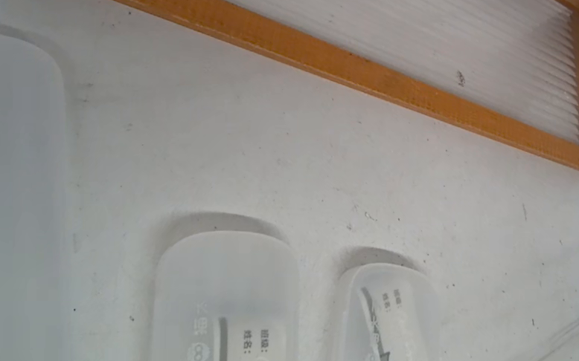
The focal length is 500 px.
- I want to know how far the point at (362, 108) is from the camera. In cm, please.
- It's roughly 35.1 cm from the lens.
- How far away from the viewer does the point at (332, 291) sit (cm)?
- Somewhere near 31.4 cm.
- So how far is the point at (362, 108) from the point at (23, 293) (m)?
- They're about 0.221 m apart.
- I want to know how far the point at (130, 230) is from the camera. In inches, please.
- Roughly 10.6 in.
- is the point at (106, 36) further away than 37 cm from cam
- Nope.
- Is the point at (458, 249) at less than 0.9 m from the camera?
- Yep.
